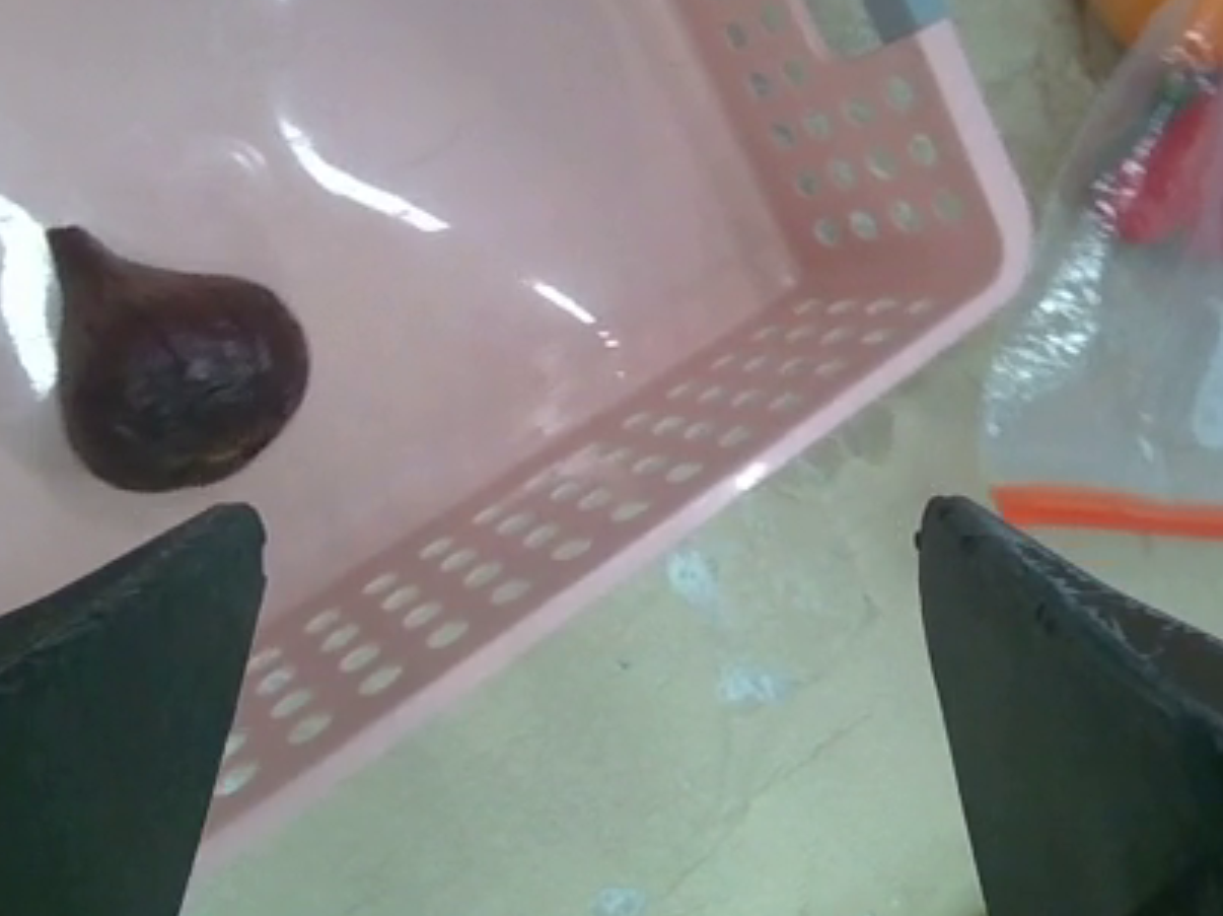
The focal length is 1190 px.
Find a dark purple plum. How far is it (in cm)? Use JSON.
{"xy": [174, 384], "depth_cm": 23.1}
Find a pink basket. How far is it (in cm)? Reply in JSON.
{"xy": [883, 165], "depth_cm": 29.6}
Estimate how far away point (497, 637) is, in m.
0.22
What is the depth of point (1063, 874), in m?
0.10
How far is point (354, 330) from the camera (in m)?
0.29
